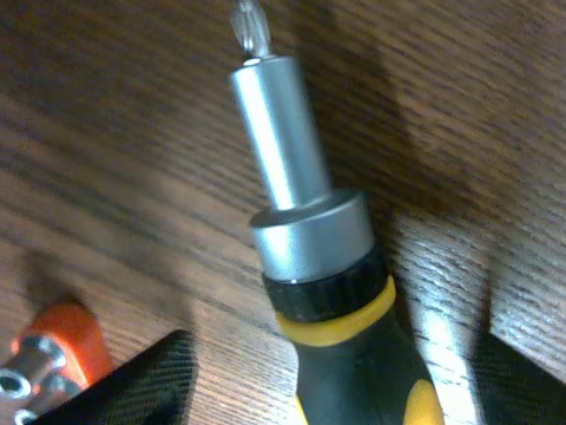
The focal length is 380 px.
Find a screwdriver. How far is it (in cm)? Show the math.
Position in the image: (364, 379)
Endpoints: (254, 239), (366, 204)
Size in pixels = √((366 - 254)² + (239 - 204)²) = 117 px
Real size ≈ 2.1 cm
Depth = focal length × real size / size in pixels = 380 × 2.1 / 117 = 6.8 cm
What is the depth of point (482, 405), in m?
0.087
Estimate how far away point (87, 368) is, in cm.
9.8
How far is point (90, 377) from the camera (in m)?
0.098
